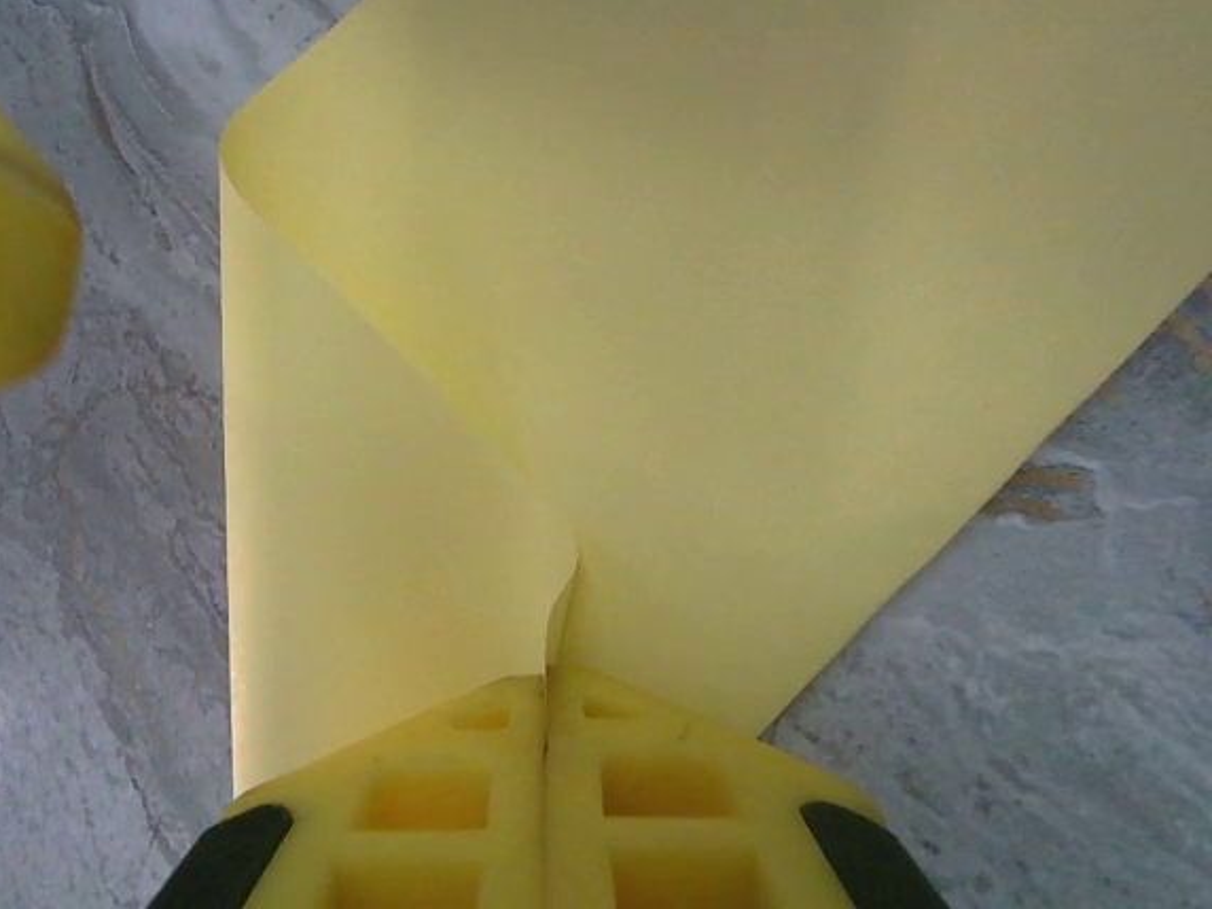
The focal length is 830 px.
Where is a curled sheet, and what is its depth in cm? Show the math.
Pixel: (687, 236)
Opposite edges: (225, 341), (1138, 341)
Span in pixels = 1138 - 225 = 913 px
True span: about 11.0 cm
Depth = focal length * true span / span in pixels = 830 * 11.0 / 913 = 10.0 cm
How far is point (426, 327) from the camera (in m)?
0.107
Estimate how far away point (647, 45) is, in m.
0.096
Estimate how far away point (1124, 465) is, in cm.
7.6
